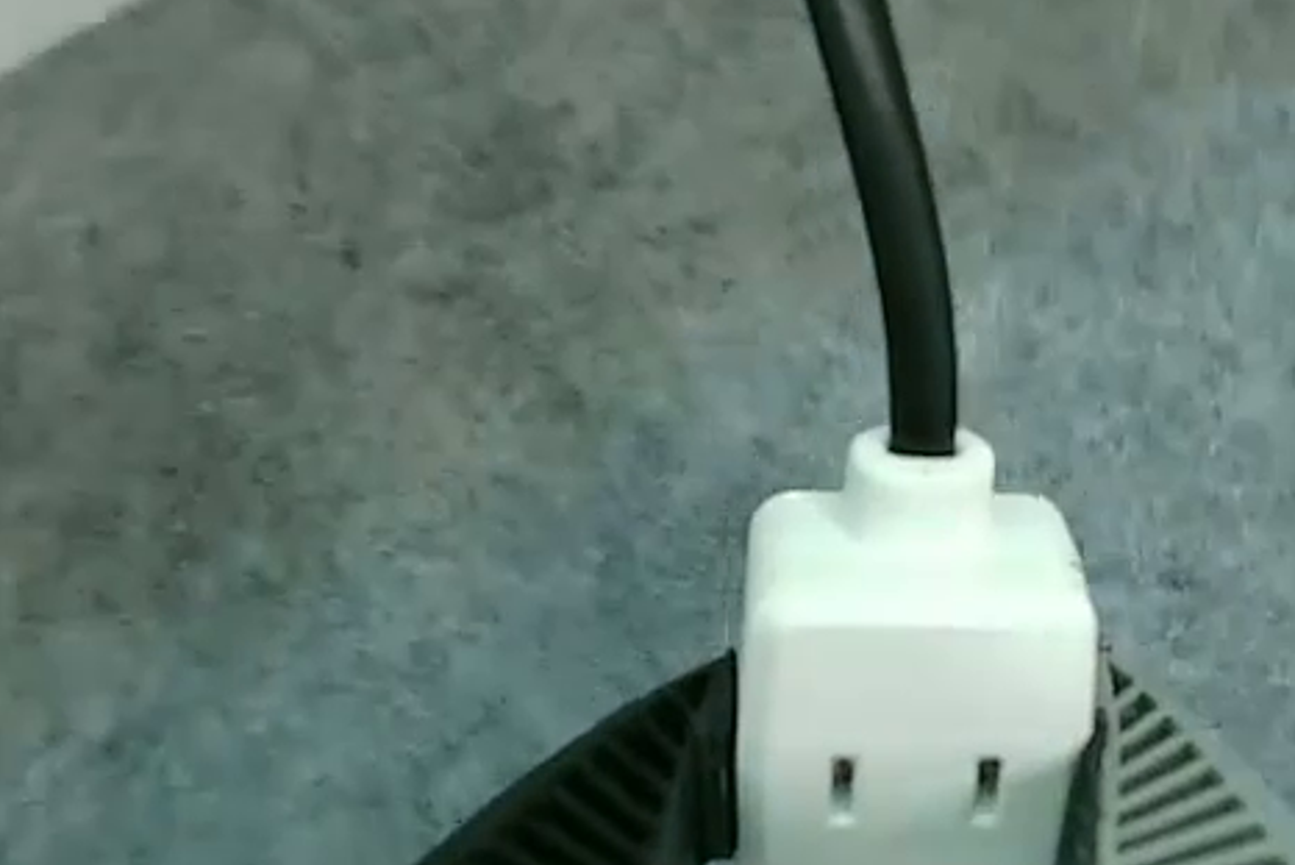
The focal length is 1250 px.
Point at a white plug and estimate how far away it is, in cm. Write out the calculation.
Pixel: (918, 652)
Endpoints: (737, 780), (1068, 780)
Span in pixels = 1068 − 737 = 331 px
Real span ≈ 2.9 cm
Distance from the camera = focal length × real span / span in pixels = 1250 × 2.9 / 331 = 11.0 cm
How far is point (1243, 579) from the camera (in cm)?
15.0
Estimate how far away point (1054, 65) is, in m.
0.17
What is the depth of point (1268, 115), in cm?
16.5
